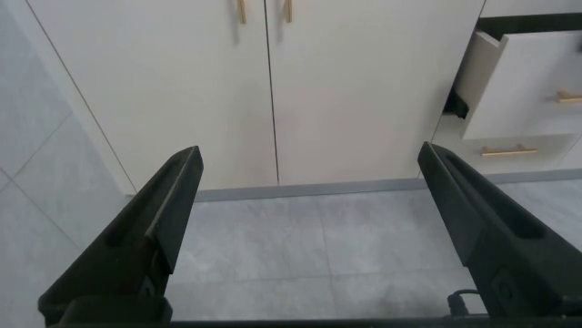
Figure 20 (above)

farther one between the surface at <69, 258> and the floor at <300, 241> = floor at <300, 241>
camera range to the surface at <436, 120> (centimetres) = 75.7
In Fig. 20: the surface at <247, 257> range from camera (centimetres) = 87.5
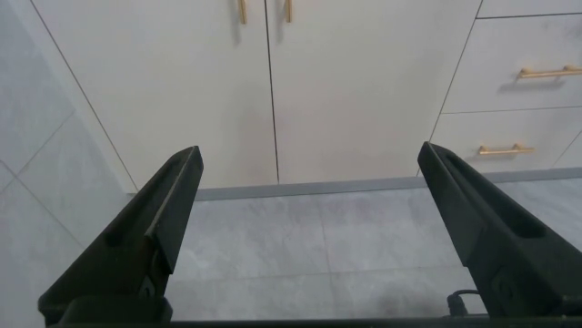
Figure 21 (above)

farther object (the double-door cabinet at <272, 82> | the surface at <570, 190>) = surface at <570, 190>
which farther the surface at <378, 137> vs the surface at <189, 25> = surface at <378, 137>
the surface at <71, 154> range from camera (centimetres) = 64.5
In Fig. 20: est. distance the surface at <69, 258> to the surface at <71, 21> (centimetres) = 47.9
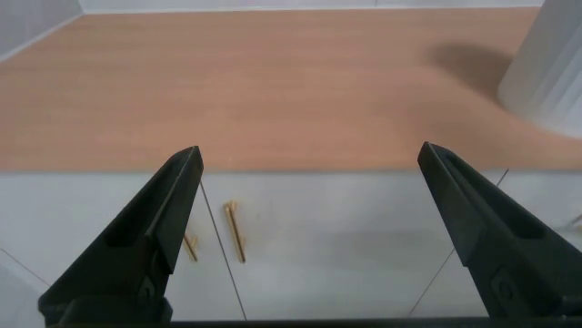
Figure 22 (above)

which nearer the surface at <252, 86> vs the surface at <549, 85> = surface at <549, 85>
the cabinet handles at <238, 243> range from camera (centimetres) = 45.5
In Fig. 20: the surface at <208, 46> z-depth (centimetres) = 58.4
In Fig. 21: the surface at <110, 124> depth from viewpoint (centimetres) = 70.3
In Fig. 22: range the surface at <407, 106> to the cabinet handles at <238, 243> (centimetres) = 32.9
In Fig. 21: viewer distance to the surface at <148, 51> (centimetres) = 58.9
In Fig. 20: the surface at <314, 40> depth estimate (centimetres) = 58.9
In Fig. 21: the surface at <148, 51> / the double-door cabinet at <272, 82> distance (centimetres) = 26.0
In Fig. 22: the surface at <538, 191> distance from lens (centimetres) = 41.3
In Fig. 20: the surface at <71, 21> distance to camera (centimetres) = 53.0
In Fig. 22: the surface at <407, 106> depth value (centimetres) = 43.2
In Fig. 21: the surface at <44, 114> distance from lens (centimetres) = 57.2
